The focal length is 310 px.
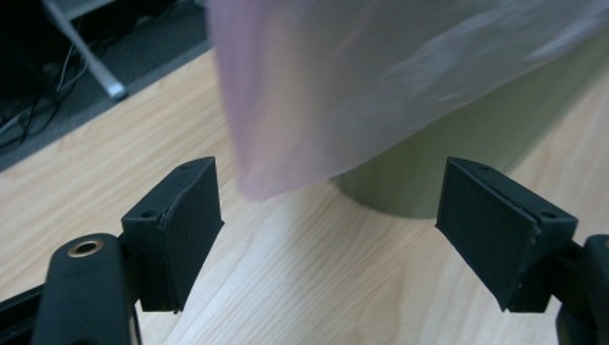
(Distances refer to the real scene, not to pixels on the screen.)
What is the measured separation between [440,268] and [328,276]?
75 mm

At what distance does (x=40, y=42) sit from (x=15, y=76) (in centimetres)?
42.9

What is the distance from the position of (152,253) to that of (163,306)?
0.047 feet

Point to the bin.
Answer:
[460, 151]

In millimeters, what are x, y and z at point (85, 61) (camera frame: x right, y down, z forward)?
(-1112, -566, 1568)

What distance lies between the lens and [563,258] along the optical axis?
63 mm

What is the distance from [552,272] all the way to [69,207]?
329 millimetres

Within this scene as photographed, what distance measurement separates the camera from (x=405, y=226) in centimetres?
22.7

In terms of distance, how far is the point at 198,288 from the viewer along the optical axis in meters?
0.22

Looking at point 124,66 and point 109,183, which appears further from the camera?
point 124,66

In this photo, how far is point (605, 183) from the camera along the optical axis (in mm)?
233

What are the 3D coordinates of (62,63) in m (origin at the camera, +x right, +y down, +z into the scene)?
(-1.261, -0.566, 1.609)

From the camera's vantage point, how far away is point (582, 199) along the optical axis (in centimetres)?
22.6

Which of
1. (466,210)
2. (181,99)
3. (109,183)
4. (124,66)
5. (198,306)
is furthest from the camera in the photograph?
(124,66)

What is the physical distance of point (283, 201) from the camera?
0.821ft

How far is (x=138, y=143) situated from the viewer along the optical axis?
0.31 m

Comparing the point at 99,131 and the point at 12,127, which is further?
the point at 12,127

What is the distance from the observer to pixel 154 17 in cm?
191.7
